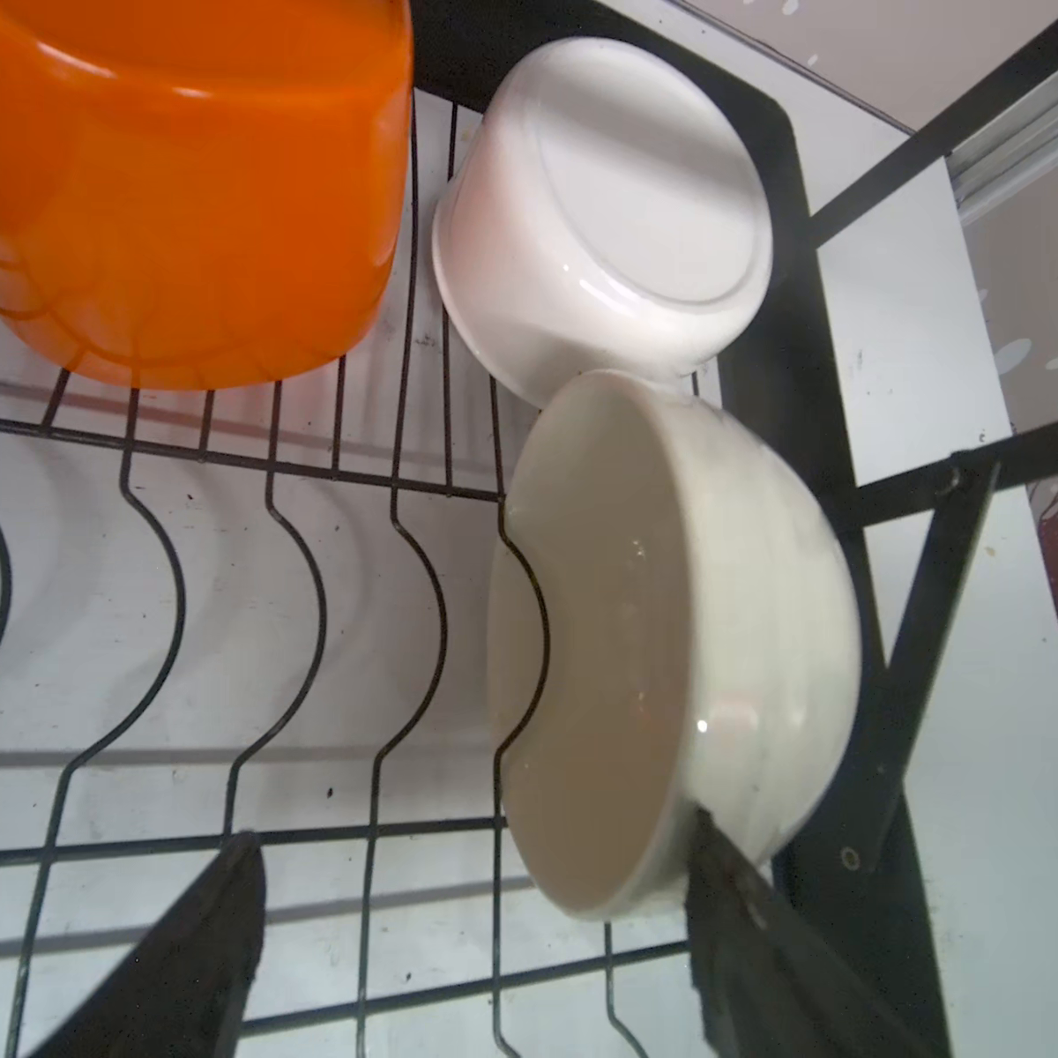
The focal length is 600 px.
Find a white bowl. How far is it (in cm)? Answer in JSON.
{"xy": [601, 214], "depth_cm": 16.8}
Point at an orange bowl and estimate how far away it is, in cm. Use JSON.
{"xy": [173, 145], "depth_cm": 11.1}
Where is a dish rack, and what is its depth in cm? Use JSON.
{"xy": [149, 626], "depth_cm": 16.1}
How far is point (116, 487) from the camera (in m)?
0.165
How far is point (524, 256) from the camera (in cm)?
17.4
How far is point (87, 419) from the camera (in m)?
0.167
